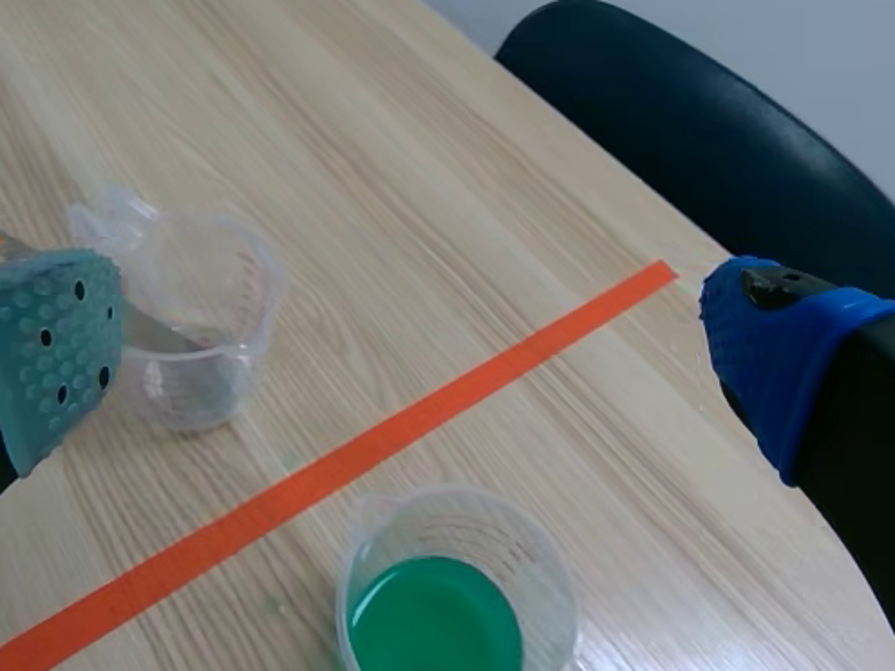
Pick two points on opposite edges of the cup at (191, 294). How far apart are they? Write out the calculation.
Real size ≈ 11.0 cm
Edge pixels: (165, 213), (232, 417)
Size in the image = sqrt((232 - 165)^2 + (417 - 213)^2) = 215 px
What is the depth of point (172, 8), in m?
0.634
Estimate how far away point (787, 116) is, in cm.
59.4
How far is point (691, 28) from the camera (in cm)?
100.2
